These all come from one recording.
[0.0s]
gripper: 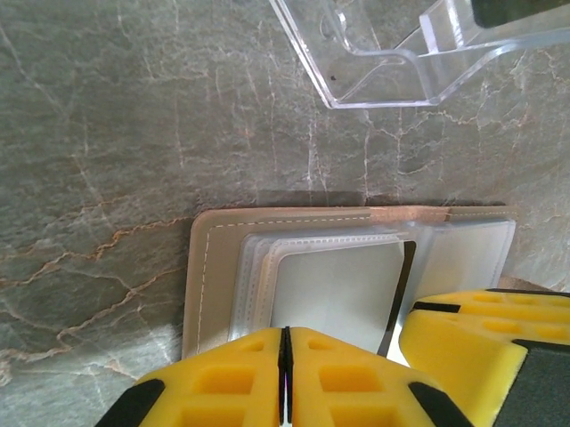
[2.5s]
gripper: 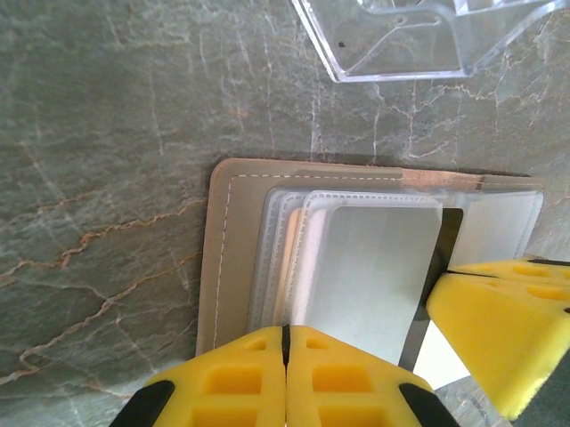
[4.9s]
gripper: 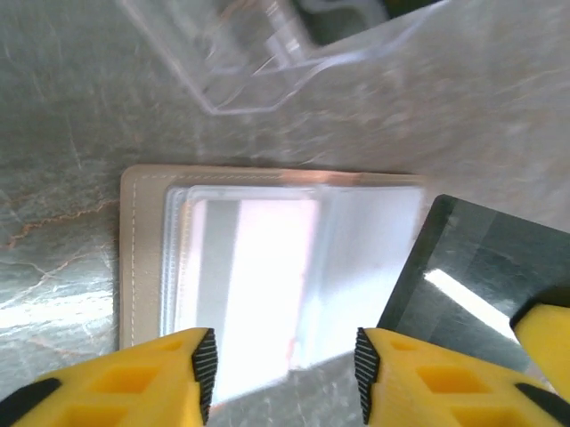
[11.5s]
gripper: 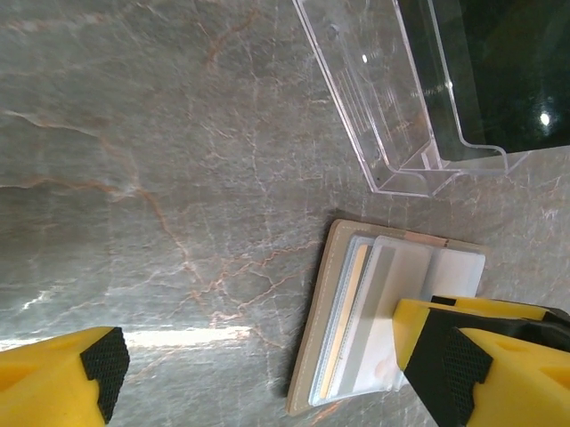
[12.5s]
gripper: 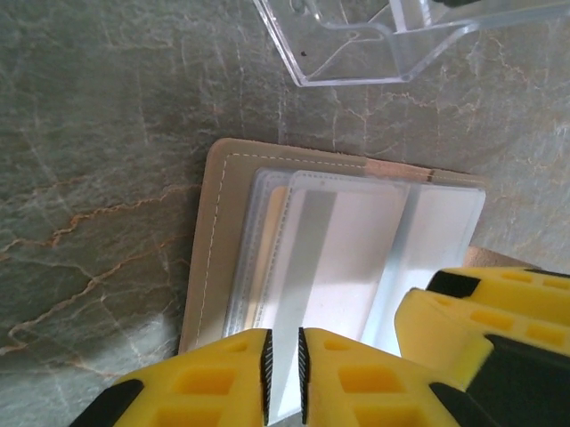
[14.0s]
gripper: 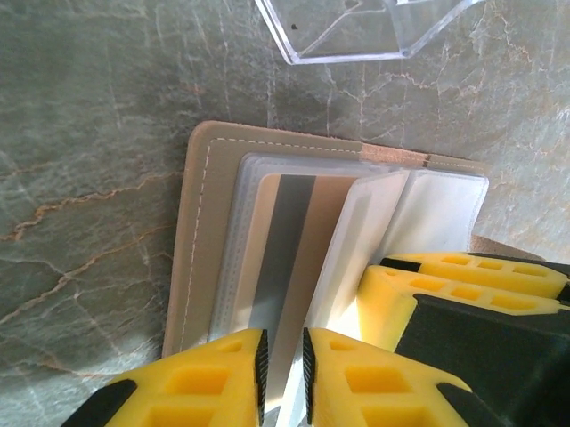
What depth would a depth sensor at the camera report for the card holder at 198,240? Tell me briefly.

The camera is 8.6 cm from the card holder at 198,240.

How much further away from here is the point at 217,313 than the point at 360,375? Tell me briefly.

2.6 cm more distance.

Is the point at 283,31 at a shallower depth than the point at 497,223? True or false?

true

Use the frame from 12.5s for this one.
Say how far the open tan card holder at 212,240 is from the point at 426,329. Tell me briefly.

~7.0 cm

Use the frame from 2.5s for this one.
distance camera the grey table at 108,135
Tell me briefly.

About 6.4 cm.

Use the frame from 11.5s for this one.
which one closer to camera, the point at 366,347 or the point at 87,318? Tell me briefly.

Pretty sure it's the point at 87,318.

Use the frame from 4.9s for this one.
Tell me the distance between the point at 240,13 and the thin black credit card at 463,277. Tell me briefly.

I'd say 11.7 cm.

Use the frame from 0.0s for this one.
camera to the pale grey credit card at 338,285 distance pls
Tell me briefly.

Maybe 11.1 cm.

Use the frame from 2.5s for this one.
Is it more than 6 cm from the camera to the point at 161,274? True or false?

true

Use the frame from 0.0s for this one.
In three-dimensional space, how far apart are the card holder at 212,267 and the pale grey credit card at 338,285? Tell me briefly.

Straight line: 4.2 cm.

